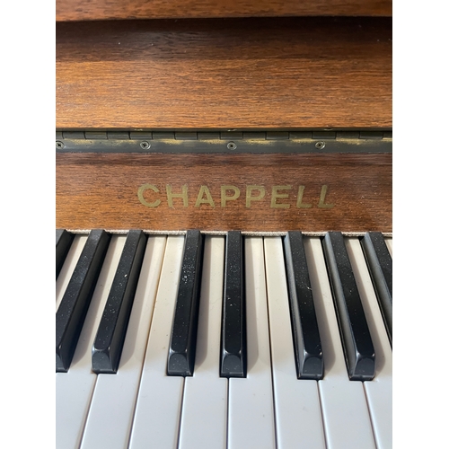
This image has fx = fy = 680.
[request] what is distance of pixel (177, 198) to the camera
In centimeters, please.
[reply] 44.7 centimeters.
[request] Roughly how far is pixel (177, 198) from the black piano key at (187, 309) in the actual scene? In centimeters, please.
[reply] 8.3 centimeters.
[request] Distance of the black piano key at (187, 309) from the lens? In centimeters, please.
[reply] 39.9 centimeters.
[request] If I'm looking through this camera, how far away is the white piano key at (69, 267)? In centimeters, please.
[reply] 44.4 centimeters.
[request] At what distance from the camera does pixel (265, 45) appear? In centimeters, please.
[reply] 40.2 centimeters.
[request] Is the separation between pixel (356, 179) and the camera under 20 centimeters?
[reply] No.
